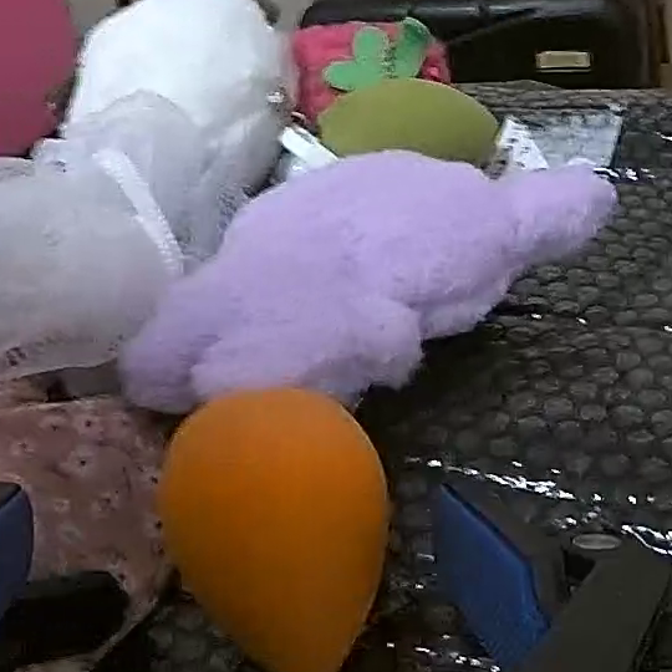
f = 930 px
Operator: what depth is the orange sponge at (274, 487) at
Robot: about 14.4 cm
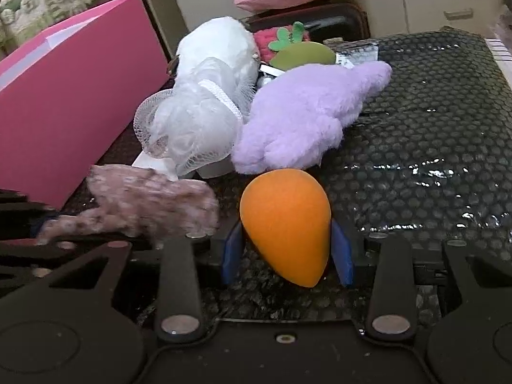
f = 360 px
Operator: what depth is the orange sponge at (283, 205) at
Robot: about 13.0 cm
